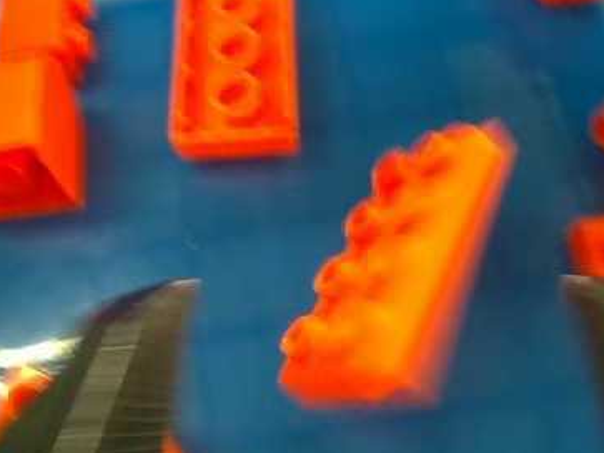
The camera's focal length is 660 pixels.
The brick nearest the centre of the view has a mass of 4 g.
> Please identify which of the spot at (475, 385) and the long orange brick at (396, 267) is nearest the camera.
long orange brick at (396, 267)
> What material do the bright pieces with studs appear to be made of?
Glossy plastic
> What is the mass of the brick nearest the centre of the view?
4 g
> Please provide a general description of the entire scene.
Several bright orange-red toy building bricks lie scattered on a blue surface. Dark gripper fingers are partly visible at the lower left and right edges. The image is noticeably blurred, and a bright reflection appears near the lower left.
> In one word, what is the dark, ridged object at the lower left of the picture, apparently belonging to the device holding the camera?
Gripper
